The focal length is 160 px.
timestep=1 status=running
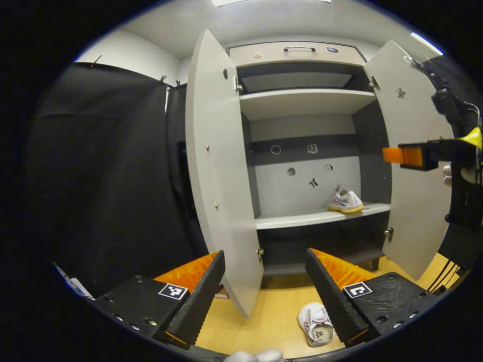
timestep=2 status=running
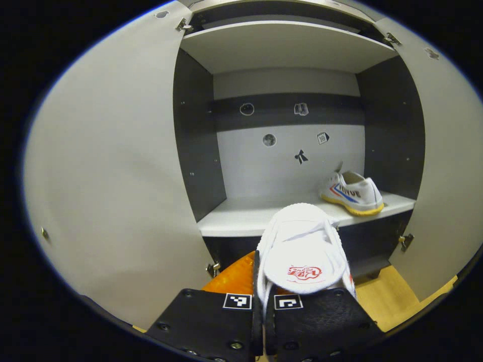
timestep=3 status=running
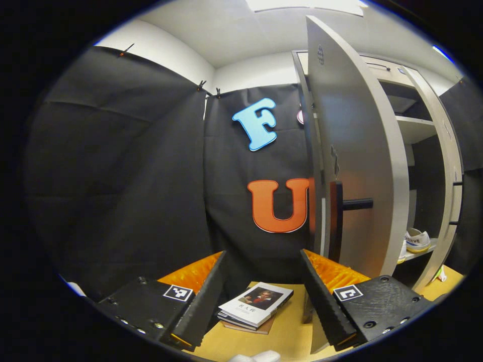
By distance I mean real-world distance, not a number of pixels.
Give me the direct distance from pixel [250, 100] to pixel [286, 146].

16.9 inches

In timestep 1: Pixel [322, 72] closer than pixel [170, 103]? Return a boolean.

true

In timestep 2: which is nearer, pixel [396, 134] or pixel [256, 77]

pixel [396, 134]

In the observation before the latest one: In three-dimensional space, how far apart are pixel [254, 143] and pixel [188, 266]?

14.5 inches

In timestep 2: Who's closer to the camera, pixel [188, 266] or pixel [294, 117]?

pixel [188, 266]

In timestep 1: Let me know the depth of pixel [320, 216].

17.6 inches

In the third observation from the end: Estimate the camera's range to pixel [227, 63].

13.8 inches

